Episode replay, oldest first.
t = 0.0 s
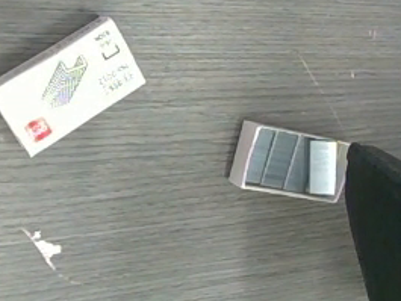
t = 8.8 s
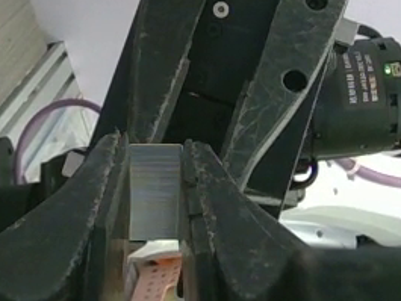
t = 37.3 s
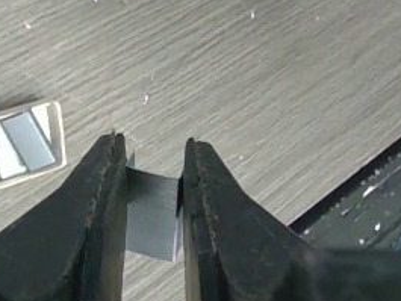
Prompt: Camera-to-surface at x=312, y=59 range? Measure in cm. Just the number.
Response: 38.3

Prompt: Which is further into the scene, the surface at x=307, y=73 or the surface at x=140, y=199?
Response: surface at x=307, y=73

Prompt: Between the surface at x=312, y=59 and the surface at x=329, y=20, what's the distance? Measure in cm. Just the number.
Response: 2.6

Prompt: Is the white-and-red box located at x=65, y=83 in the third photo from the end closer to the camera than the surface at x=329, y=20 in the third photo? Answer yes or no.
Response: Yes.

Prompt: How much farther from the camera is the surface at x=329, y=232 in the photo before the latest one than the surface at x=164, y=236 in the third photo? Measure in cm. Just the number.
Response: 31.6

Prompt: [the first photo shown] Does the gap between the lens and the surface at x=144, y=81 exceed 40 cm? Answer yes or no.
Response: No.

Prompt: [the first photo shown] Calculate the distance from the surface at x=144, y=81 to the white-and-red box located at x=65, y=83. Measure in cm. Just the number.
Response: 3.2

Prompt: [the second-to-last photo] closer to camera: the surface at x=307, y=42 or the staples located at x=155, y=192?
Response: staples located at x=155, y=192

